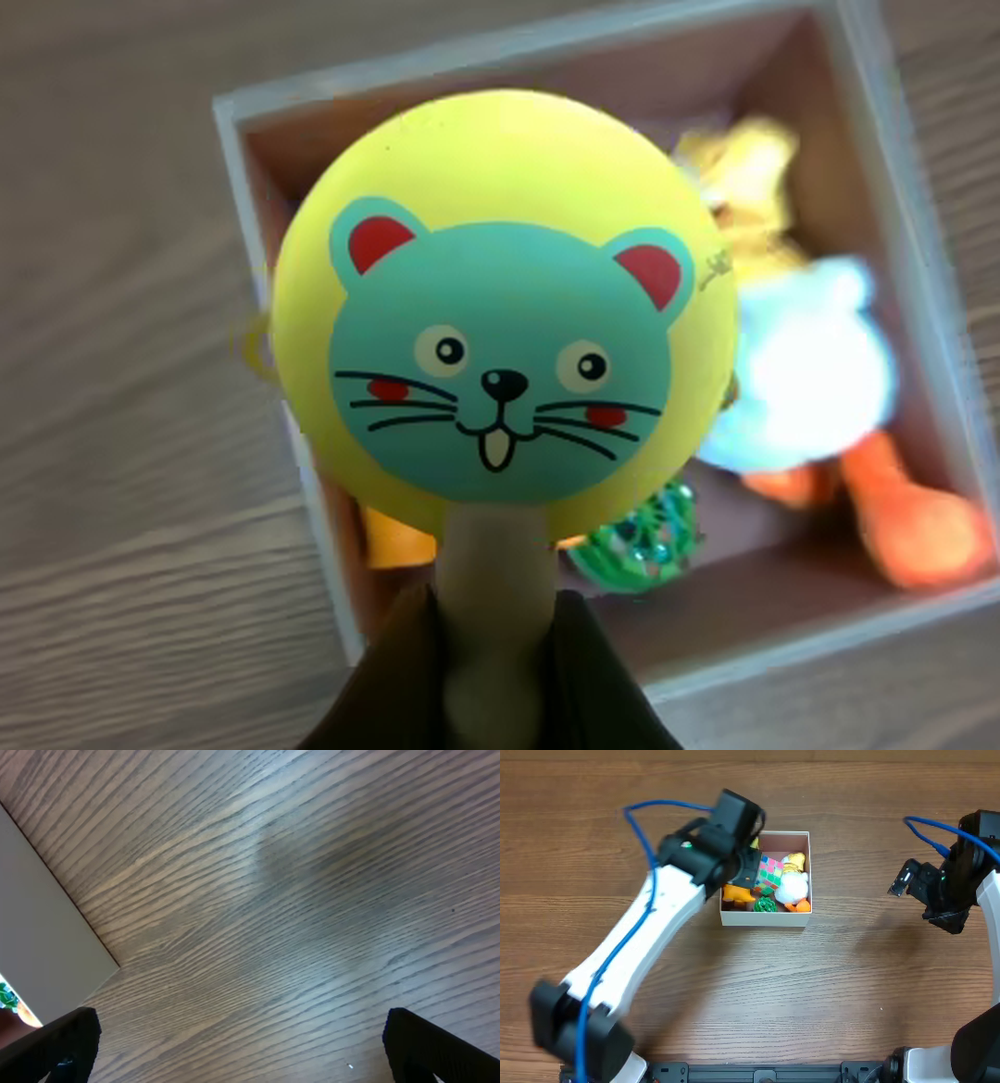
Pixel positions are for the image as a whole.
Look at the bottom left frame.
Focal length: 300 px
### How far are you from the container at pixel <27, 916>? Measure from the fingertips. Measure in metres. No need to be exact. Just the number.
0.22

